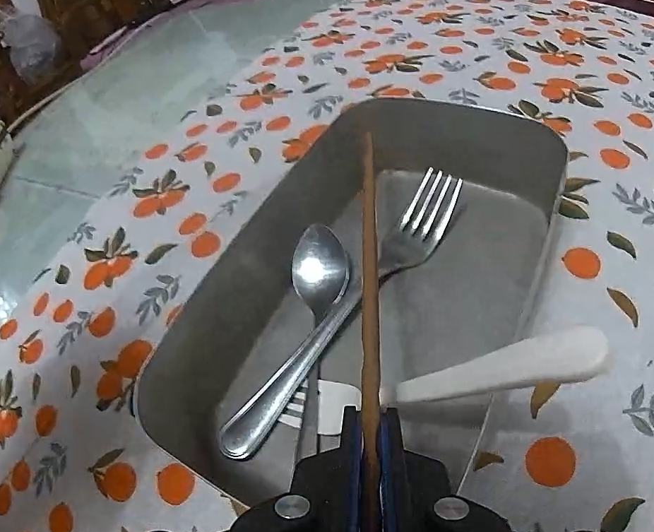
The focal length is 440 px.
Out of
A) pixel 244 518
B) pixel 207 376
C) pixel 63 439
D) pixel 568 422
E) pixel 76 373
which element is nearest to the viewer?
pixel 244 518

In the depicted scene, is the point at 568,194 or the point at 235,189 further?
the point at 235,189

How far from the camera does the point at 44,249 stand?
347mm

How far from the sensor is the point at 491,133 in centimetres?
21.3

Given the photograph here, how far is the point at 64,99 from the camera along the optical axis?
66.1 cm

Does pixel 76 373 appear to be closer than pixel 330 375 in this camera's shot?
No

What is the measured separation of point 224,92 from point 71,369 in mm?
307

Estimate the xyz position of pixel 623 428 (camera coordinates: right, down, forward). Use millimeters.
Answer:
(123, 65, 141)

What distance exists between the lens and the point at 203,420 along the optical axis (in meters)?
0.185

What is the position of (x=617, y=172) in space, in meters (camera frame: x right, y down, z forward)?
(0.184, -0.066, 0.231)

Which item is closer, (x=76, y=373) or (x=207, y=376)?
(x=207, y=376)

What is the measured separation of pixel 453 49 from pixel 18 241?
484mm

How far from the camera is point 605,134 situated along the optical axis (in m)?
0.256

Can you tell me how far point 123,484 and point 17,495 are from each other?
0.095 metres

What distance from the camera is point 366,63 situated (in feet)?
1.276

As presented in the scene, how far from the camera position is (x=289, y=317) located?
21.8 cm

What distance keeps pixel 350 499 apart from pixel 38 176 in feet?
1.893

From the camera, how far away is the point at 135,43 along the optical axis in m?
0.758

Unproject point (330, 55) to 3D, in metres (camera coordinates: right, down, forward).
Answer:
(-0.001, -0.222, 0.422)

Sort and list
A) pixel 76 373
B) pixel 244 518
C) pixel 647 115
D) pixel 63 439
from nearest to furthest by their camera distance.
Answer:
pixel 244 518
pixel 63 439
pixel 76 373
pixel 647 115

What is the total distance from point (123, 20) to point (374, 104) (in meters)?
1.797

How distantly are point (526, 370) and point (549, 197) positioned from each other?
151 millimetres

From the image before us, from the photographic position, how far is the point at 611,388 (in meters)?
0.153
